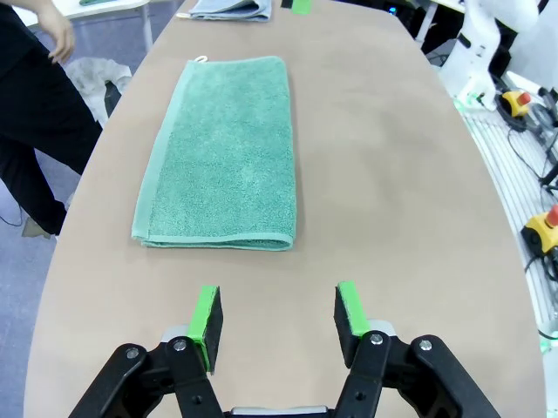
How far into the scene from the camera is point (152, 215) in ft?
1.083

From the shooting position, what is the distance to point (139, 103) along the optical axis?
0.430m

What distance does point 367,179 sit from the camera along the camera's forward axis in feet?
1.284

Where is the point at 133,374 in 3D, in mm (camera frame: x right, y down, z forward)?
(-46, 51, 85)

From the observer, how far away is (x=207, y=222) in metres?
0.333

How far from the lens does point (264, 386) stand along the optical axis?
252 millimetres

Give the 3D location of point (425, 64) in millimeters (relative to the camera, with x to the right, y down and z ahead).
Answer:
(335, -339, 605)

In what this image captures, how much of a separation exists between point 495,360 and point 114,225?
1.509ft

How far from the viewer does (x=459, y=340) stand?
287 mm

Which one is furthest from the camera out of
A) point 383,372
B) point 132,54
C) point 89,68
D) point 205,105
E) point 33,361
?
point 132,54

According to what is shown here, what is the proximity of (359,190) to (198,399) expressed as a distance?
13.29 inches

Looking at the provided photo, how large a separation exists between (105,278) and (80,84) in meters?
1.212

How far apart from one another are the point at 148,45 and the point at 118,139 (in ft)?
3.081

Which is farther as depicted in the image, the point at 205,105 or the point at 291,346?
the point at 205,105

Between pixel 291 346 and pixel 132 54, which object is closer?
pixel 291 346

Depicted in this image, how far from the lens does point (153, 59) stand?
501 millimetres

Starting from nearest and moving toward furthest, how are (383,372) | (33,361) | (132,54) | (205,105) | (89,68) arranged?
(383,372)
(33,361)
(205,105)
(89,68)
(132,54)

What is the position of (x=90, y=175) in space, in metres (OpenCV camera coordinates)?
(-0.239, -0.050, 0.352)

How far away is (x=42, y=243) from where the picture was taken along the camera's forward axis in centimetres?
118.2

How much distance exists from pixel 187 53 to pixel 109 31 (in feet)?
8.602

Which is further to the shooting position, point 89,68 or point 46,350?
point 89,68

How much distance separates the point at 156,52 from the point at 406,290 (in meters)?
0.574

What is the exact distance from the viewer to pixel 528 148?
735mm
